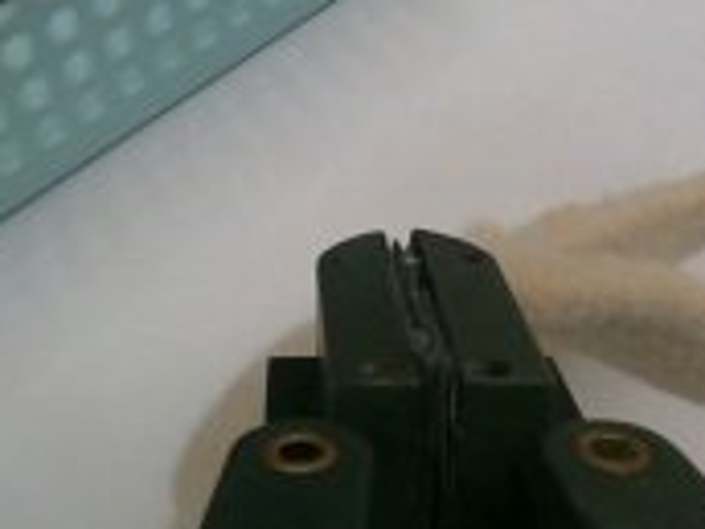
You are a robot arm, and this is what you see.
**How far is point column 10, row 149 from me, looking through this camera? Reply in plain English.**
The depth is 262 mm.

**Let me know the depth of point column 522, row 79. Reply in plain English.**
Depth: 305 mm.

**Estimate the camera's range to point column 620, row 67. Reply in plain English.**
Maybe 306 mm.

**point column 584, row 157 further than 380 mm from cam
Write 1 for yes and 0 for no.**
0

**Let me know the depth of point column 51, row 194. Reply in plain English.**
Roughly 283 mm.

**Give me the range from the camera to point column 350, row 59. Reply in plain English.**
314 mm or so.

